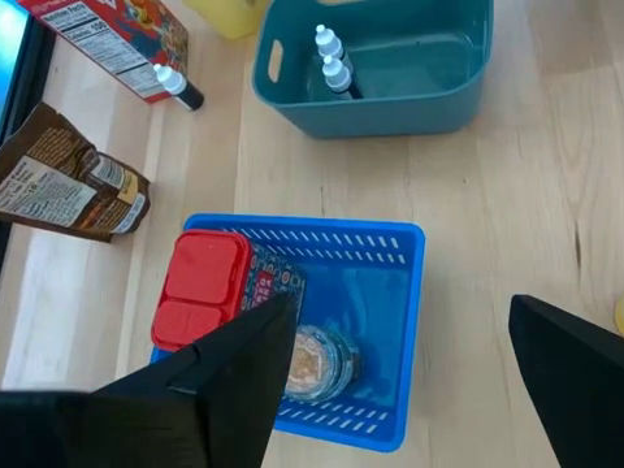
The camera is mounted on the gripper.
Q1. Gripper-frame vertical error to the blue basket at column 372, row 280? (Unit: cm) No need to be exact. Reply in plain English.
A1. Go 7 centimetres down.

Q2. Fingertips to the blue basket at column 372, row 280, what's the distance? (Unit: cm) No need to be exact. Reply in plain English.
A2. 17 centimetres in a straight line.

